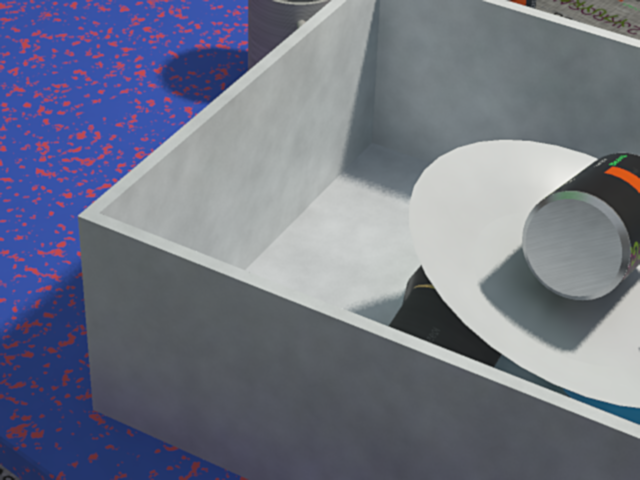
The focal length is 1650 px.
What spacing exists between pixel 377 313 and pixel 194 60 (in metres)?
0.39

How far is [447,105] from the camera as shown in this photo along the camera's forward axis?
135.5 cm

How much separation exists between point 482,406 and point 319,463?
148 millimetres

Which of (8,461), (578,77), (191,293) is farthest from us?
(578,77)

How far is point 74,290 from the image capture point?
1256 mm

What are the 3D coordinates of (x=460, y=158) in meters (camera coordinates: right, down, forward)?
(0.099, -0.057, 1.163)

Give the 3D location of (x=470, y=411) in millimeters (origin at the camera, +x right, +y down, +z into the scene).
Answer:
(88, 100, 962)

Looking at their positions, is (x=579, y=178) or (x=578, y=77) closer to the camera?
(x=579, y=178)

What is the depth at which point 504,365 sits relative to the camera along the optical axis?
119.8cm

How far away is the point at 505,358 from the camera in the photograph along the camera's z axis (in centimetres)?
120.4

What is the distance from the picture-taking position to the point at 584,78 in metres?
1.27

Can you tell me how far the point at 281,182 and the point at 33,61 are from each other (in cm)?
34.9

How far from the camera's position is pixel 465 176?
1158 millimetres

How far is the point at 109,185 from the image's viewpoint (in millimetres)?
1364

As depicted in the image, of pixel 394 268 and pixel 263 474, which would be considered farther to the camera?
pixel 394 268

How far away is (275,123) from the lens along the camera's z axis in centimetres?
123.8

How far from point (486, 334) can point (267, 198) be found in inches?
11.45

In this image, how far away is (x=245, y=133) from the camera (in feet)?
3.93

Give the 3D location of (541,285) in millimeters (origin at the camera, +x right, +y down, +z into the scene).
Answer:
(150, 31, 1118)

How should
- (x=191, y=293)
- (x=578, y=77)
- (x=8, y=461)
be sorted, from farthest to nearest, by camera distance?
(x=578, y=77)
(x=8, y=461)
(x=191, y=293)

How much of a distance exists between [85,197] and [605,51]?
43.4 centimetres

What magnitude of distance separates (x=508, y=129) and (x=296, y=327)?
0.40m
